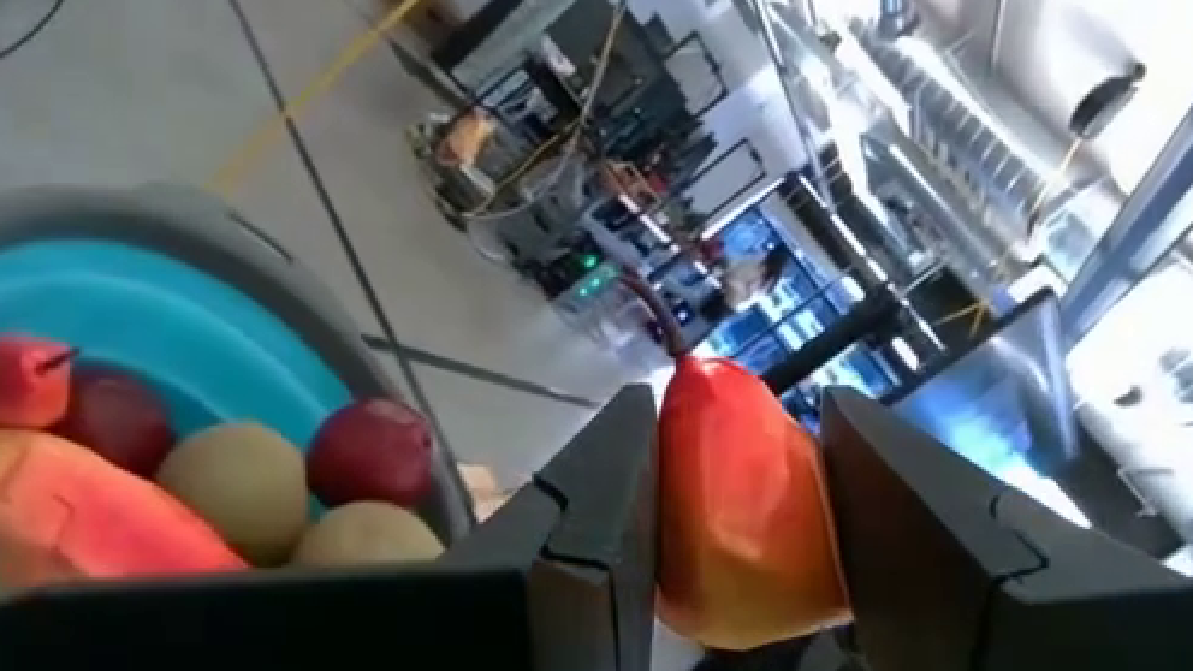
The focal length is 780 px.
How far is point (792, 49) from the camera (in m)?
5.751
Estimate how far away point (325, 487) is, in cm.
28.5
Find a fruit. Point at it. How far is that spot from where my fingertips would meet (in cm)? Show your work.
Where the fingertips would meet: pixel (744, 413), depth ≈ 11.0 cm
Fruit: pixel (229, 472), depth ≈ 25.4 cm
Ahead = object depth − fingertip depth = 25.4 − 11.0 = 14.4 cm
Right of the fingertips ≈ -15.6 cm
Down from the fingertips ≈ 4.5 cm
Total distance = √(ahead² + right² + down²) = √(14.4² + (-15.6)² + 4.5²) = 21.7 cm
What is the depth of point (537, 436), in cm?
346.7
